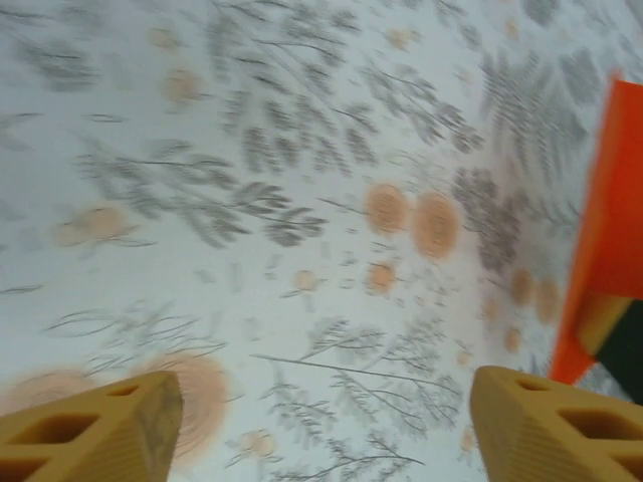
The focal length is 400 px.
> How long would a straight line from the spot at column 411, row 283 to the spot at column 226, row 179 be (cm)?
Approximately 12.4 cm
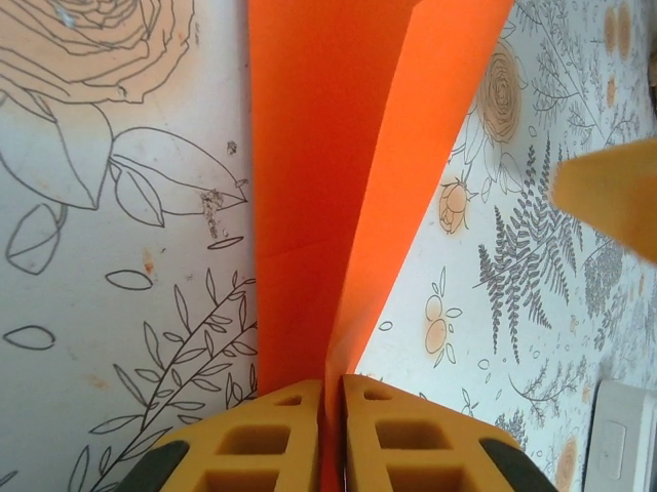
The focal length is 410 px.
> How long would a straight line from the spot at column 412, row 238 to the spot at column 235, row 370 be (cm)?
Approximately 6.5 cm
